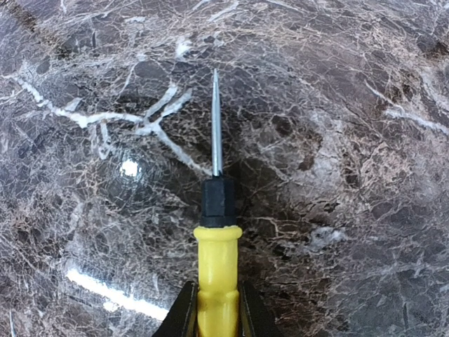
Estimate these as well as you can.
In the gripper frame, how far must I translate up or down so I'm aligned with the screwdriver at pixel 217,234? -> Up: 2.8 cm
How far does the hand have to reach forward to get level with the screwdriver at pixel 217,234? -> ~0.5 cm
